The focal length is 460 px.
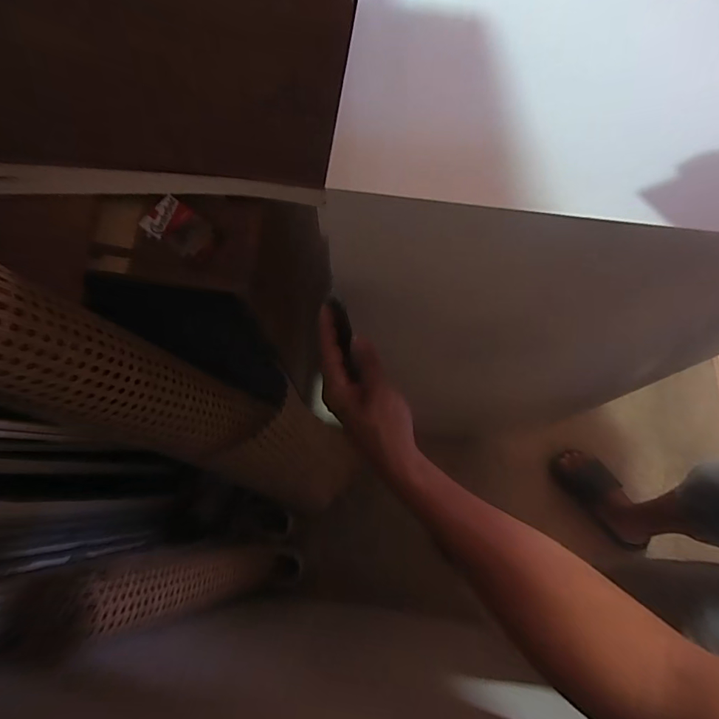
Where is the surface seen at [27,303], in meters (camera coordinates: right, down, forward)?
(-0.294, -0.050, 0.404)

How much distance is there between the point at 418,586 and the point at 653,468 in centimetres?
62.2

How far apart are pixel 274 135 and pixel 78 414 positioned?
37.5 cm

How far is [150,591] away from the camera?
609 millimetres

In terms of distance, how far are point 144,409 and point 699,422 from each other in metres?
1.300

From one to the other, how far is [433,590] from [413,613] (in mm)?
68

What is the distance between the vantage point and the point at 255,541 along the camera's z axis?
3.165ft

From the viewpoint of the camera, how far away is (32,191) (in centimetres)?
57.1

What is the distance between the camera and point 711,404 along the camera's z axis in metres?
1.171

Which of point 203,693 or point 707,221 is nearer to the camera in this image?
point 707,221

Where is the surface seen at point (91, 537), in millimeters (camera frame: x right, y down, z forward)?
(-420, 280, 715)

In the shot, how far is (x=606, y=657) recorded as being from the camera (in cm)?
27.4

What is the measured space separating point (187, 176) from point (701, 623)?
0.772 metres

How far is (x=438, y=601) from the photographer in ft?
3.292

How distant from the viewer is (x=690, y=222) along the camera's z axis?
0.305 meters

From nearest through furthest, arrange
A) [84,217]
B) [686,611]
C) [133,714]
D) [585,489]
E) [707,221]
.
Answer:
[707,221]
[133,714]
[686,611]
[84,217]
[585,489]

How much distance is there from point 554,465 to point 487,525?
2.690 feet

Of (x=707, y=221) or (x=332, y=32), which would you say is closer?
(x=707, y=221)

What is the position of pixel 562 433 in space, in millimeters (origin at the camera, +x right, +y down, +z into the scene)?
(500, 183, 1120)

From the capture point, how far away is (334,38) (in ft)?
1.316

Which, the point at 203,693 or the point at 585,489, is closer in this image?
the point at 203,693

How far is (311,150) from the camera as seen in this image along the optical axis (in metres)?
0.523

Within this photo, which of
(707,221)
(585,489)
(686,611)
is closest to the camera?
(707,221)
